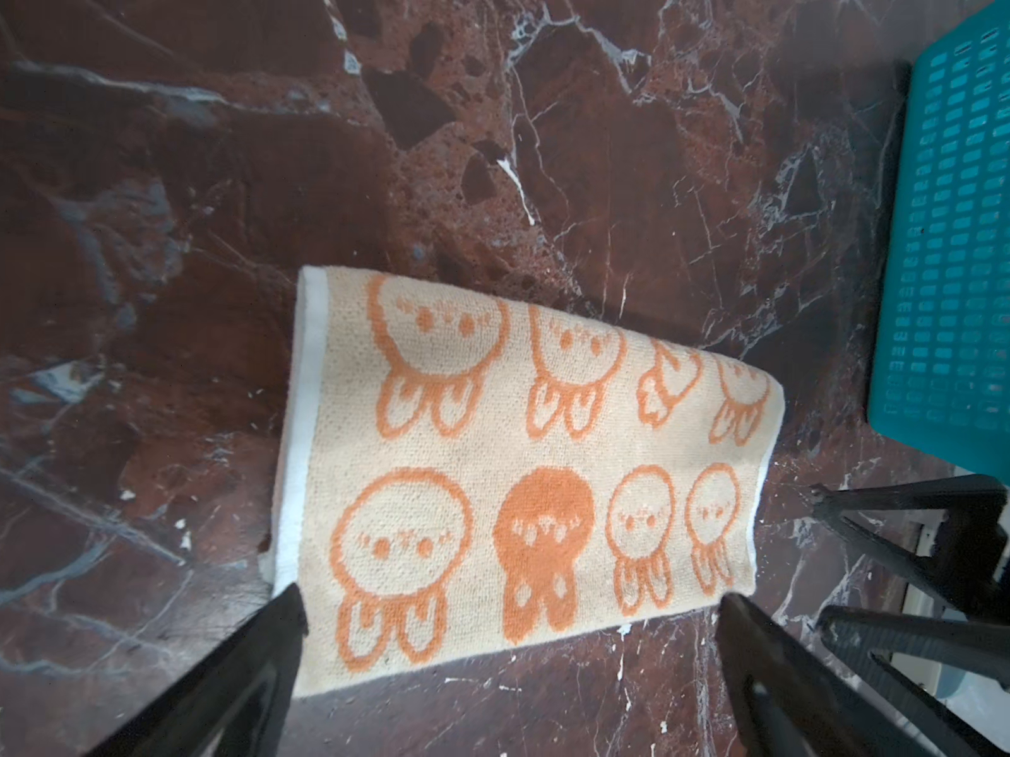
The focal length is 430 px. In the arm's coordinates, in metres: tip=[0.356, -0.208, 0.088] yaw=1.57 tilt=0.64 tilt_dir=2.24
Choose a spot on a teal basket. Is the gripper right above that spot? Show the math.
Teal basket: pixel (1000, 274)
Where the gripper would land: (411, 517)
Gap right in the image ≈ 0.371 m
Gap up in the image ≈ 0.095 m
Image right, in the arm's axes = (cos(yaw), sin(yaw)) = (cos(1.57), sin(1.57)) = (0.001, 1.000)
Image up, in the arm's axes = (-sin(yaw), cos(yaw)) = (-1.000, 0.001)
Move = gap right × image right + gap up × image up = 0.371 × (0.001, 1.000) + 0.095 × (-1.000, 0.001) = (-0.095, 0.371) m
New position = tip + move = (0.356, -0.208) + (-0.095, 0.371) = (0.261, 0.163) m
Distance to move = √((-0.095)² + 0.371²) = 0.383 m
Lined up (within 0.02 m)? 0.383 ≥ 0.02, so no
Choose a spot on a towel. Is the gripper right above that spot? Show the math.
Towel: pixel (524, 458)
Where the gripper would land: (411, 517)
Gap right in the image ≈ 0.046 m
Gap up in the image ≈ 0.013 m
Image right, in the arm's axes = (cos(yaw), sin(yaw)) = (cos(1.57), sin(1.57)) = (0.001, 1.000)
Image up, in the arm's axes = (-sin(yaw), cos(yaw)) = (-1.000, 0.001)
Move = gap right × image right + gap up × image up = 0.046 × (0.001, 1.000) + 0.013 × (-1.000, 0.001) = (-0.013, 0.046) m
New position = tip + move = (0.356, -0.208) + (-0.013, 0.046) = (0.343, -0.162) m
Distance to move = √((-0.013)² + 0.046²) = 0.048 m
Lined up (within 0.02 m)? 0.048 ≥ 0.02, so no
